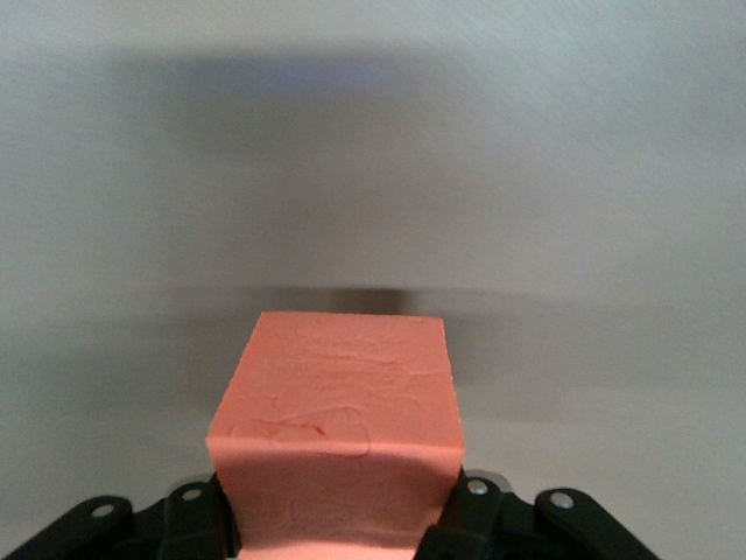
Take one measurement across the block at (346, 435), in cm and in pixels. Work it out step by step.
Real span ≈ 6.3 cm
Opposite edges: (208, 435), (462, 435)
Span in pixels = 462 - 208 = 254 px
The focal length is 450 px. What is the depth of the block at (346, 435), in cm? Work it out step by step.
Distance = focal length · real span / span in pixels = 450 · 6.3 / 254 = 11.2 cm
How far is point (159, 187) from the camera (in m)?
0.162
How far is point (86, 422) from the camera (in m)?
0.217
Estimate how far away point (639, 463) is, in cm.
21.3
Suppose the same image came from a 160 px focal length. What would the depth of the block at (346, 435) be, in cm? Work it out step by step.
Distance = focal length · real span / span in pixels = 160 · 6.3 / 254 = 4.0 cm
